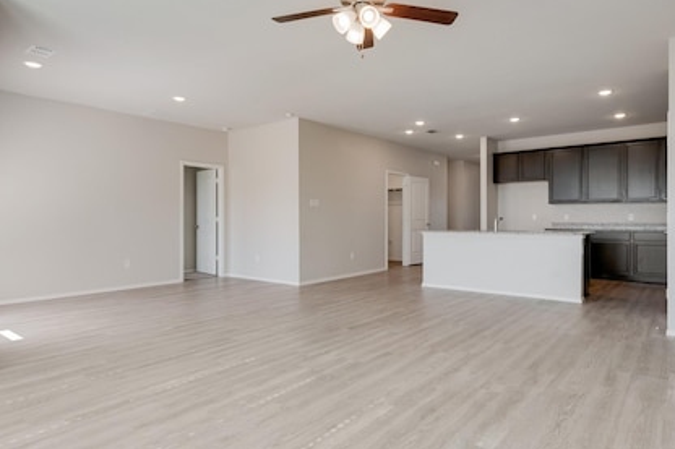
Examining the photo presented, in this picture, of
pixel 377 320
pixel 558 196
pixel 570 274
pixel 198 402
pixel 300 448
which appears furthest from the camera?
pixel 558 196

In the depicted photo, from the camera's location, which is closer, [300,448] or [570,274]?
[300,448]

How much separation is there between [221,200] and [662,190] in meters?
7.36

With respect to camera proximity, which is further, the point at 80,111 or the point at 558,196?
the point at 558,196

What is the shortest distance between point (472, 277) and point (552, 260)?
115 centimetres

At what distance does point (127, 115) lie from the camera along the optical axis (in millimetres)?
6750

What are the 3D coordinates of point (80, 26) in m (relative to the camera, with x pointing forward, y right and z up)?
(3.63, -2.14, 1.66)

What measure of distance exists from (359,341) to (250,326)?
1.21 metres

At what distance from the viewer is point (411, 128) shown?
7.63 meters

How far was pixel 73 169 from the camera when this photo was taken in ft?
20.3

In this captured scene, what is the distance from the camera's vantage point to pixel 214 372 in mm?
3176

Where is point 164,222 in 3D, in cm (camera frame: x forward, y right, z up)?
(725, -283, 4)

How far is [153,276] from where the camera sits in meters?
7.15

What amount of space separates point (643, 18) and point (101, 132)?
670 centimetres

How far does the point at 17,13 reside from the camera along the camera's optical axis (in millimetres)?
3408

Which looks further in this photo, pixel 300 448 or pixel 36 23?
pixel 36 23

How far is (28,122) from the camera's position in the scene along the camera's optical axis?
578 centimetres

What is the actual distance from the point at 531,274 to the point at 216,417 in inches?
185

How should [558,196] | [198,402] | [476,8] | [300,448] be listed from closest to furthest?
[300,448], [198,402], [476,8], [558,196]

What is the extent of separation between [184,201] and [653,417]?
7454 millimetres

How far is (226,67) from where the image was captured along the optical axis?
4.54 m

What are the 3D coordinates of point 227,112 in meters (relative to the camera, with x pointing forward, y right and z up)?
(6.56, -1.65, 1.71)

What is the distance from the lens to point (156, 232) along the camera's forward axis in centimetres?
716
